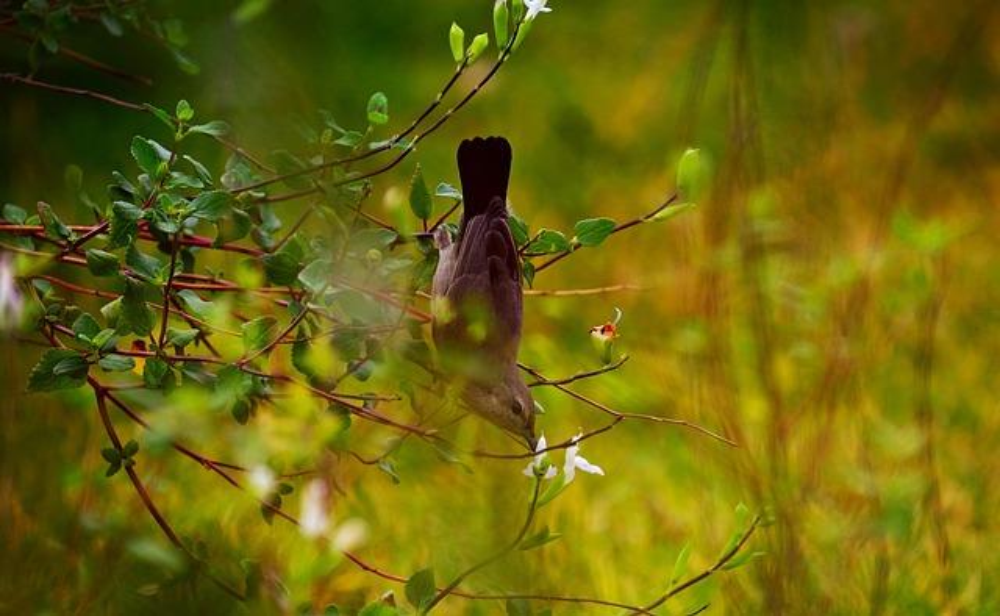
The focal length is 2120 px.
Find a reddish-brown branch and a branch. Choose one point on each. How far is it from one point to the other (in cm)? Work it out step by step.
Reddish-brown branch: at (613, 232), depth ≈ 94.1 cm
Branch: at (628, 415), depth ≈ 95.7 cm
Difference in the image plane ≈ 8.2 cm
Depth difference = 95.7 - 94.1 = 1.6 cm
Total distance = sqrt(difference in the image plane^2 + depth difference^2) = sqrt(8.2^2 + 1.6^2) = 8.4 cm
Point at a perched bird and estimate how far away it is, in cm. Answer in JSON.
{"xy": [482, 294], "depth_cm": 89.2}
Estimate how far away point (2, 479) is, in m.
0.893
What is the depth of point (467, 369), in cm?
88.5
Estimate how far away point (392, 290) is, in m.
0.960
